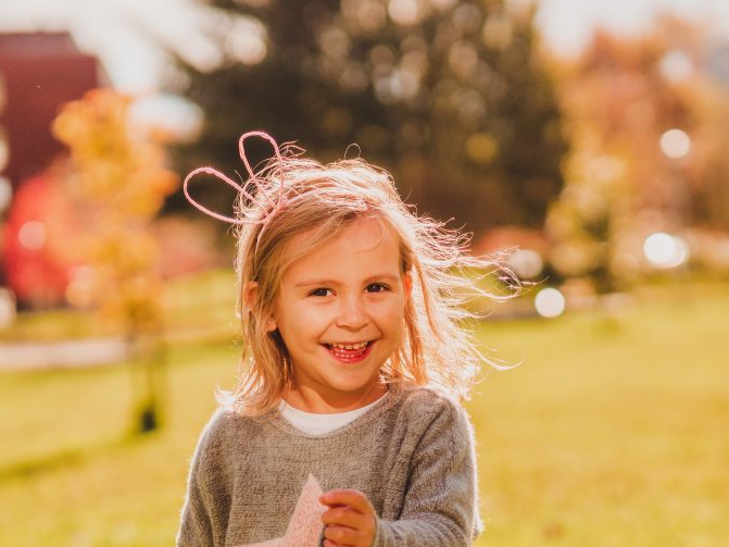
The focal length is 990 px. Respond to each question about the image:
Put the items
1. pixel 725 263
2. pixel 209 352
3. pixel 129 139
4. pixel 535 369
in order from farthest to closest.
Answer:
pixel 725 263, pixel 209 352, pixel 535 369, pixel 129 139

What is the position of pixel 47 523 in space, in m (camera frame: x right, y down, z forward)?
(-2.41, 1.90, 7.54)

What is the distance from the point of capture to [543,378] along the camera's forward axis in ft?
49.4

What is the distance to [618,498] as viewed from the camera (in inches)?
282

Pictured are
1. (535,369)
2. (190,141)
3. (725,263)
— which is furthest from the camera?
(725,263)

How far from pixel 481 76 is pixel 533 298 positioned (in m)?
8.03

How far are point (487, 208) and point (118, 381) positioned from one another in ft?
55.3

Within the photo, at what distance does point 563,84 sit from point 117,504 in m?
30.6

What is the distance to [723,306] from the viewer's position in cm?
3093

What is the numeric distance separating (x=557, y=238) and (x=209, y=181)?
13.1 metres

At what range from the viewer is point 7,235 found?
4325 cm

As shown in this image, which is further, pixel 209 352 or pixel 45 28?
pixel 45 28

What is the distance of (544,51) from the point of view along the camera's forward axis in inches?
1391

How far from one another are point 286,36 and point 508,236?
36.3 ft

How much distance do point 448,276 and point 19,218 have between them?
42.4 meters

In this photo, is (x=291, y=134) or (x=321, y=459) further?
(x=291, y=134)

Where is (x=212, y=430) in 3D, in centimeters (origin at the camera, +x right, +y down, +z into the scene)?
(-33, 34, 216)

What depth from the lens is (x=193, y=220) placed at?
100ft

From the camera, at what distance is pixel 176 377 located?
18.8 m

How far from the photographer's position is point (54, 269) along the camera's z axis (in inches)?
1615

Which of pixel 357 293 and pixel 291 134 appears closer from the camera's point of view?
pixel 357 293

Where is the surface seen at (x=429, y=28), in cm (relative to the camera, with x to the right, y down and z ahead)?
(219, -816, 3324)

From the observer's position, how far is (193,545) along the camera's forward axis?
2.20 metres
